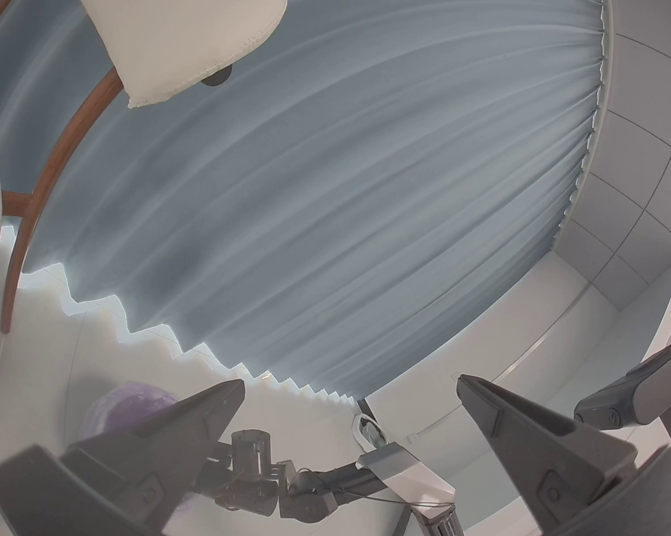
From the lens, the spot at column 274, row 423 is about 927 mm away.
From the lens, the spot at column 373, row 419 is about 1796 mm away.
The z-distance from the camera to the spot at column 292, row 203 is 520 mm.
